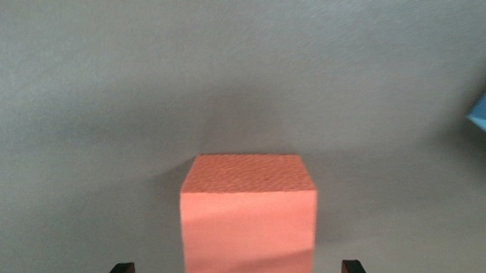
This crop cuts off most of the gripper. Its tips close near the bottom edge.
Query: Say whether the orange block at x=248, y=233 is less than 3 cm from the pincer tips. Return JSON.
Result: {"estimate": true}
